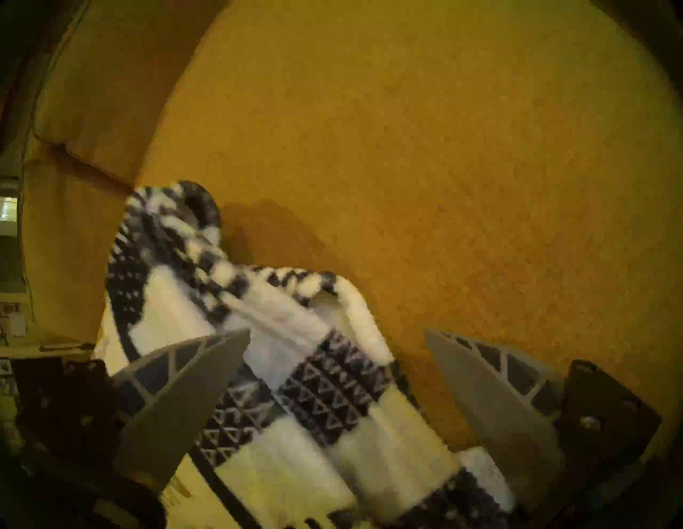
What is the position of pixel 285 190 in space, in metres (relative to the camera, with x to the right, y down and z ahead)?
(-0.034, -0.048, 0.173)

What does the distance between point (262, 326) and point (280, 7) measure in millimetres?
259

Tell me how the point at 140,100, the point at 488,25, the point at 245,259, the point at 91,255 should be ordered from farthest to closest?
the point at 91,255, the point at 140,100, the point at 245,259, the point at 488,25

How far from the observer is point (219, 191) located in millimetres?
214

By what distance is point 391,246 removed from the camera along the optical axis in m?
0.14

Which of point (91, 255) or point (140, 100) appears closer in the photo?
point (140, 100)

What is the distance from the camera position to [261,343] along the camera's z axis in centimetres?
12.7

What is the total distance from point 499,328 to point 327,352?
8.0 centimetres

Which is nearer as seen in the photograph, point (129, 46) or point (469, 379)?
point (469, 379)

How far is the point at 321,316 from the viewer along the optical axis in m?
0.14

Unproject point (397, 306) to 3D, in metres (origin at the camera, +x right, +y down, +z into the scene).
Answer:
(0.031, 0.023, 0.133)

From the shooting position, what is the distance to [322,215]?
0.16 m

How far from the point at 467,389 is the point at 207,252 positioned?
4.75 inches

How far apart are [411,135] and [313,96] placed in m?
0.08

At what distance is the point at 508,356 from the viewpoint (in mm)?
73

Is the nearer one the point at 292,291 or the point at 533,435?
the point at 533,435

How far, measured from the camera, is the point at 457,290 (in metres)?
0.12

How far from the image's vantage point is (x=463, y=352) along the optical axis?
82 millimetres

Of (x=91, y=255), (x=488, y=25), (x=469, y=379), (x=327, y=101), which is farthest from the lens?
(x=91, y=255)

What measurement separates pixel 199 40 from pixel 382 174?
35.2 cm

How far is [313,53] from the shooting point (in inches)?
6.48

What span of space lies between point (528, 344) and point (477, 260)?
4.3 cm

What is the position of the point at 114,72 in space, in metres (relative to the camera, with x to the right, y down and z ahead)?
(-0.316, -0.269, 0.279)
